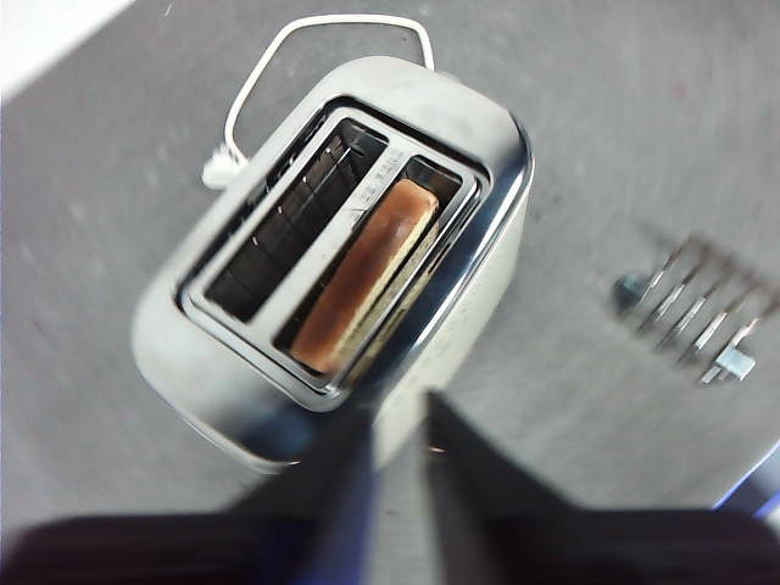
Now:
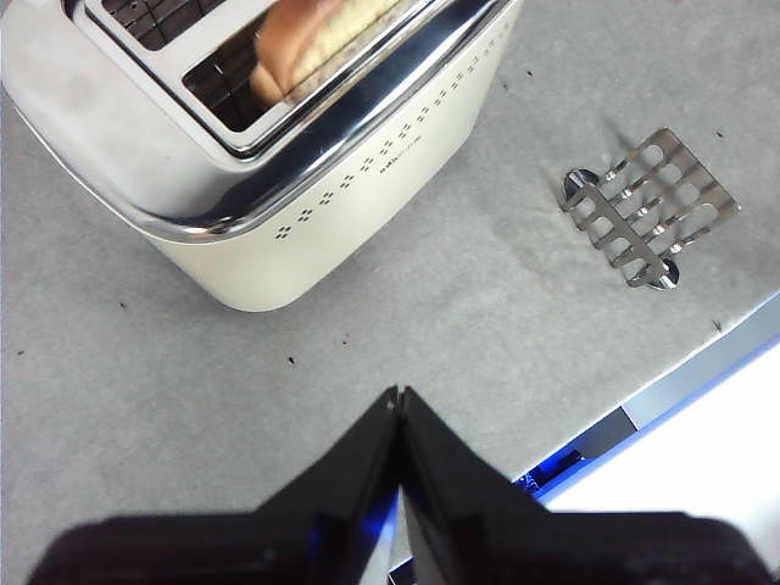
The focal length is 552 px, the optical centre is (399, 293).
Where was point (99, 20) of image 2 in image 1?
[204, 309]
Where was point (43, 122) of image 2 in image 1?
[175, 400]
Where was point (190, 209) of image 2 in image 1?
[294, 450]
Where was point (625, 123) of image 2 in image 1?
[660, 223]
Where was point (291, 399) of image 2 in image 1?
[400, 549]
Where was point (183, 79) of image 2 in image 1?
[272, 342]
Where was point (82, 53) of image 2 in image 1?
[195, 338]
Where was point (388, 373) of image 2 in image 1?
hidden
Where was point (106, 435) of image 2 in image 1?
out of view
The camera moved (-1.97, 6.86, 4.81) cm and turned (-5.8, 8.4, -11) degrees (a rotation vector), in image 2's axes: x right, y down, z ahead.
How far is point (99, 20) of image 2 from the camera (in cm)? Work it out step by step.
In image 1: (204, 309)
Lens distortion: small
Corrected for the turn = (204, 309) rotated by (5.8, -8.4, 11) degrees = (112, 204)
Disparity in y = 204 − 20 = 184 px
Pixels from centre = 204 − 293 = -89 px
Depth = (focal length × move down − pixels from centre × move ahead) ÷ disparity = (552 × 6.86 − (-89) × 4.81) ÷ 184 = (3786.72 − (-428.09)) ÷ 184 = 4214.81 ÷ 184 = 22.9 cm
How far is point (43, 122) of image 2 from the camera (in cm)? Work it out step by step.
In image 1: (175, 400)
Lens distortion: small
Corrected for the turn = (175, 400) rotated by (5.8, -8.4, 11) degrees = (65, 294)
Disparity in y = 294 − 122 = 172 px
Pixels from centre = 294 − 293 = 1 px
Depth = (focal length × move down − pixels from centre × move ahead) ÷ disparity = (552 × 6.86 − 1 × 4.81) ÷ 172 = (3786.72 − 4.81) ÷ 172 = 3781.91 ÷ 172 = 22.0 cm
